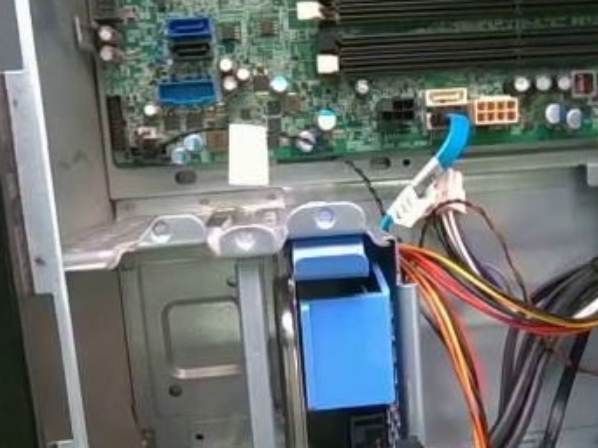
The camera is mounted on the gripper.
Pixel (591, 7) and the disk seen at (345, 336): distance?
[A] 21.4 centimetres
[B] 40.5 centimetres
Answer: A
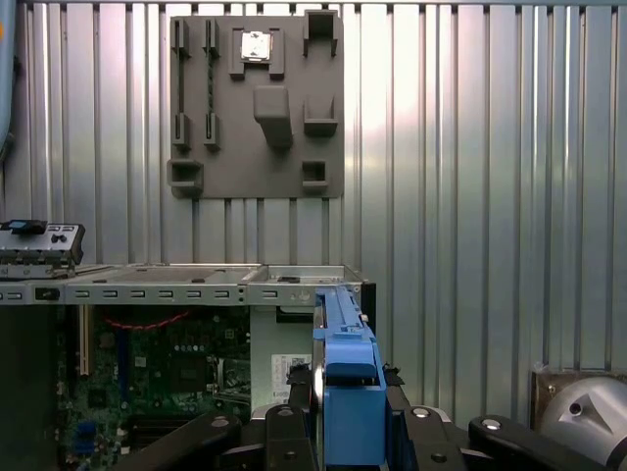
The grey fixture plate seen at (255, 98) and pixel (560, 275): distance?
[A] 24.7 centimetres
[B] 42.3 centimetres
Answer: B
